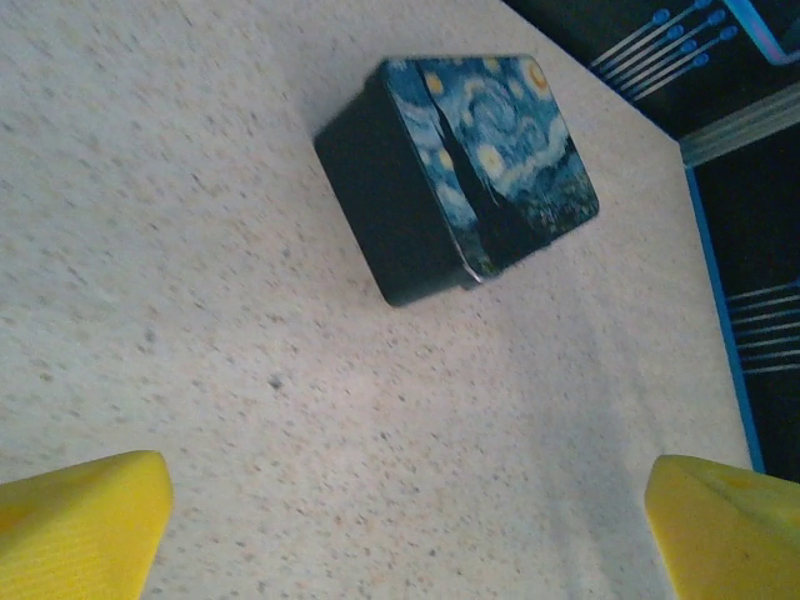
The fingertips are 6.3 inches off the countertop.
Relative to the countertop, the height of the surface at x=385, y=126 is 2.5 inches.
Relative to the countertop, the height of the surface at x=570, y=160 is 2.9 inches.
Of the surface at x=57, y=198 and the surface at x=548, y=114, the surface at x=548, y=114 is higher.
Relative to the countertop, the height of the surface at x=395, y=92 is 3.0 inches.
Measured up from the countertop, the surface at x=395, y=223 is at 1.5 inches.
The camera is 9.3 inches above the countertop.
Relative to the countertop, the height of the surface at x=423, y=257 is 1.9 inches.
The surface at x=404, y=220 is 1.9 inches above the countertop.
